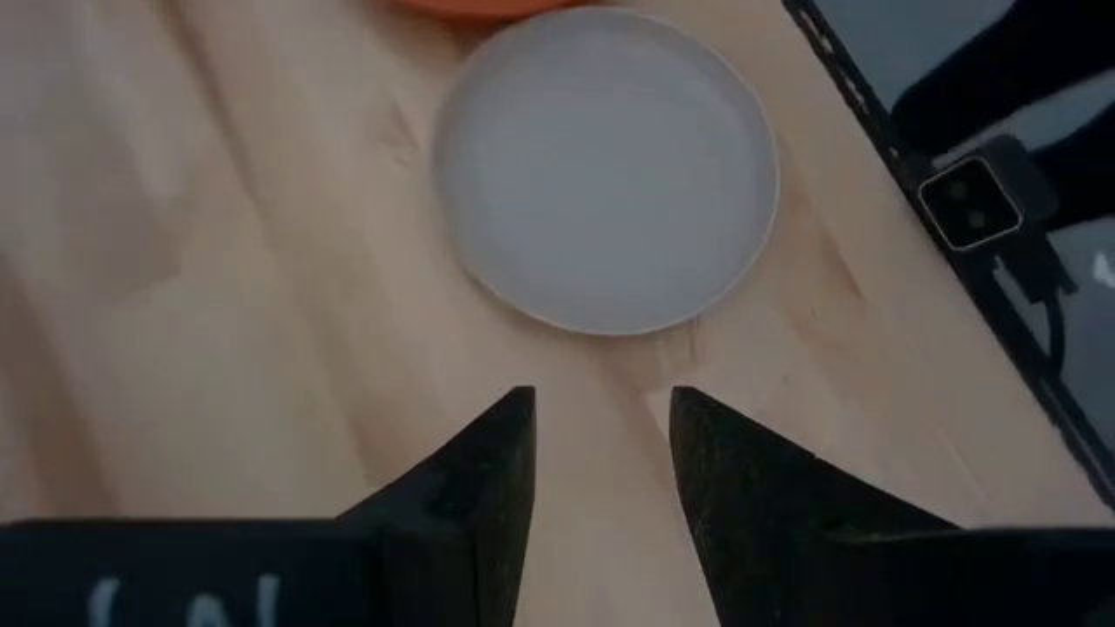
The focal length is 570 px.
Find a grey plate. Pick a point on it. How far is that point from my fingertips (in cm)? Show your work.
Where the fingertips would meet: pixel (613, 417), depth ~ 11.0 cm
Grey plate: pixel (607, 166), depth ~ 32.5 cm
Forward = object depth - fingertip depth = 32.5 - 11.0 = 21.5 cm
Right of the fingertips ~ 1.6 cm
Down from the fingertips ~ -10.7 cm
Straight-line distance = sqrt(forward**2 + right**2 + down**2) = sqrt(21.5**2 + 1.6**2 + (-10.7)**2) = 24.1 cm
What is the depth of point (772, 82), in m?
0.347
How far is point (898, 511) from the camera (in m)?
0.061
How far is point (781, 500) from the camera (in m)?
0.065
